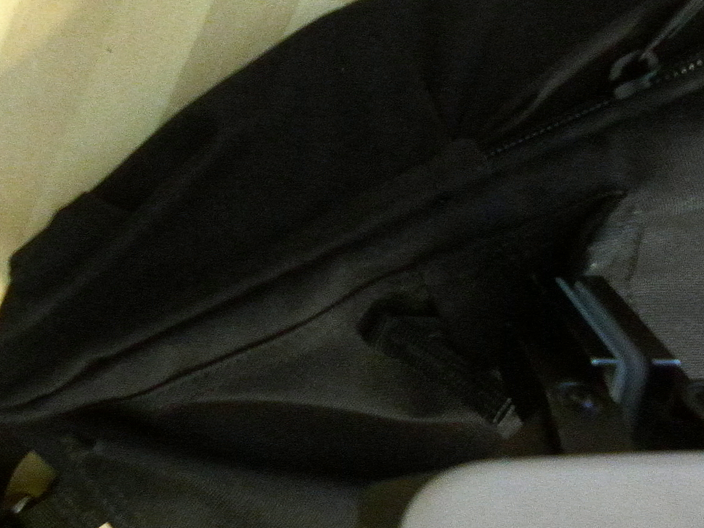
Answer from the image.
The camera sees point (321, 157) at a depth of 198 millimetres.
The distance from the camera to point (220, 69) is 237 millimetres.
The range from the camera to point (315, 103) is 207 millimetres.
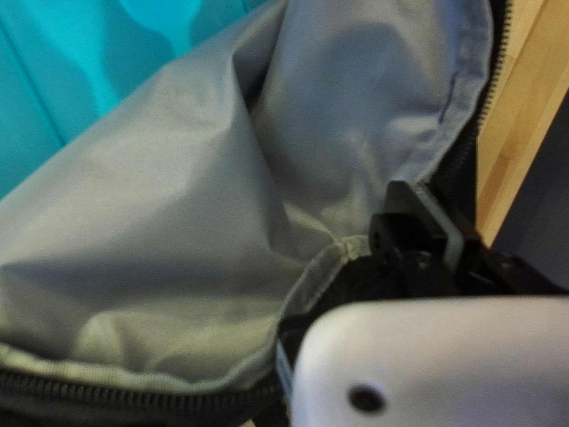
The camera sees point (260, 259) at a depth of 166 millimetres.
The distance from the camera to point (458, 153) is 157 millimetres.
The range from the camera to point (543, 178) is 505 millimetres.
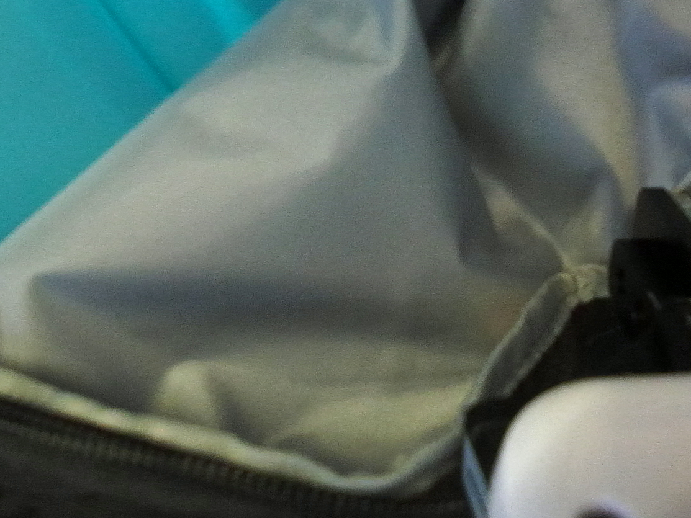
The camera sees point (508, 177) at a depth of 171 millimetres.
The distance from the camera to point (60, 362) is 137 millimetres.
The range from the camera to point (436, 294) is 162 millimetres.
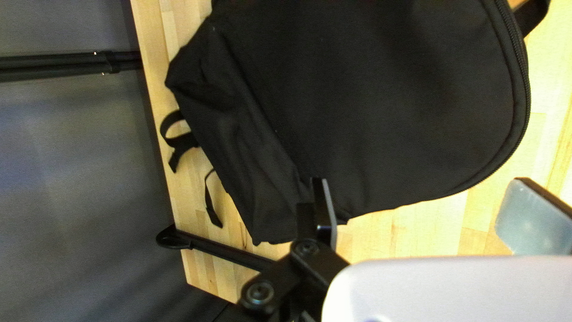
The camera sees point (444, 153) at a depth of 305 millimetres.
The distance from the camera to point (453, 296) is 70 millimetres.
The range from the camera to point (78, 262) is 669 millimetres.
